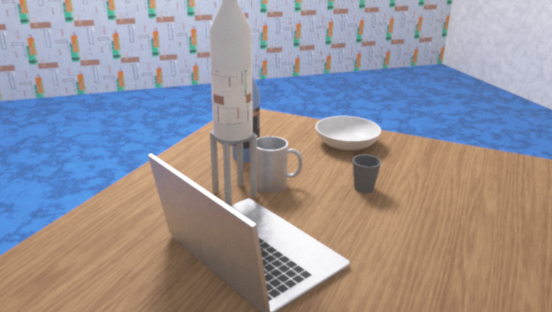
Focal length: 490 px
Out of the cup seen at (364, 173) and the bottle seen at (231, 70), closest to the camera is the bottle.
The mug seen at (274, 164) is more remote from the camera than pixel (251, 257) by 0.393 m.
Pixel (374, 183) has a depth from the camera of 1.167 m.
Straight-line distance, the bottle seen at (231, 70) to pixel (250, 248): 0.410 m.
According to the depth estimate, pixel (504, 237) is 1.018 m from the camera.
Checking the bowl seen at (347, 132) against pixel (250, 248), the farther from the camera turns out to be the bowl seen at (347, 132).
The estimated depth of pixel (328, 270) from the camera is 0.895 m.
